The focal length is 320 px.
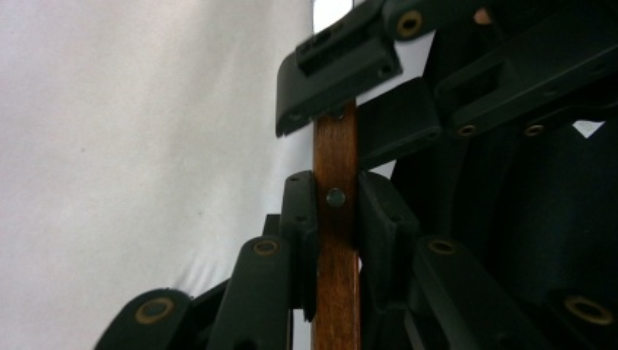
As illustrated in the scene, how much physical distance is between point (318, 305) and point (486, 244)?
181mm

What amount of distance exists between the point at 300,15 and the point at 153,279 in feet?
0.47

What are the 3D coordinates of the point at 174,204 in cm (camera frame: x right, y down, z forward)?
(-6.2, 1.4, 14.7)

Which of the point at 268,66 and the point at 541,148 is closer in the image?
the point at 268,66

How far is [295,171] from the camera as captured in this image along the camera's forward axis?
6.26 inches

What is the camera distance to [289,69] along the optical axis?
9.6 cm

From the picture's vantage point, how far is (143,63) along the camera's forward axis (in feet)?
0.46

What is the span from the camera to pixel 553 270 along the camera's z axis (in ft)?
0.66

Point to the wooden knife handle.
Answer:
(335, 290)

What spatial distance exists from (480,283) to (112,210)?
14.5 centimetres

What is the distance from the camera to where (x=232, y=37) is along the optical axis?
0.15 m

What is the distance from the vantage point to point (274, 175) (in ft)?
0.51

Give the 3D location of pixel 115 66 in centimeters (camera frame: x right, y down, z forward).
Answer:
(-8.5, -4.8, 13.8)

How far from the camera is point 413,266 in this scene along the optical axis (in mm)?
67

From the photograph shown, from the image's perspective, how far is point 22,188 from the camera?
13.2 centimetres

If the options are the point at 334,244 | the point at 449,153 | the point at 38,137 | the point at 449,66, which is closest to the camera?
the point at 334,244

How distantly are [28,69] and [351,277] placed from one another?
153 mm

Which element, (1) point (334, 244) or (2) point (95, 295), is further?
(2) point (95, 295)
